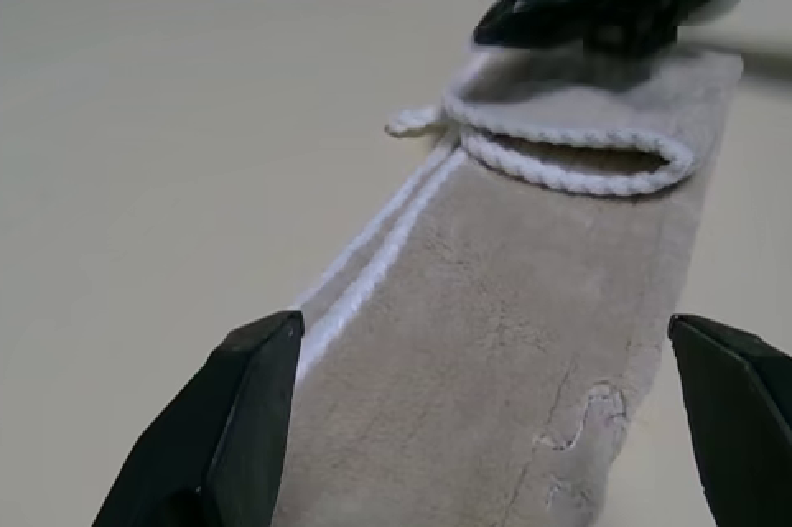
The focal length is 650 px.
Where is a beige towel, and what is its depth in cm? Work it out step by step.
Position in the image: (484, 336)
Edge pixels: (317, 287), (651, 378)
Span in pixels = sqrt((651 - 317)**2 + (378 - 287)**2) = 346 px
Real span ~ 13.5 cm
Distance from the camera = focal length * real span / span in pixels = 650 * 13.5 / 346 = 25.4 cm
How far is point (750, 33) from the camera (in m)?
0.459
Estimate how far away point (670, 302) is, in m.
0.263
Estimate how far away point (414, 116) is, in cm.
36.9
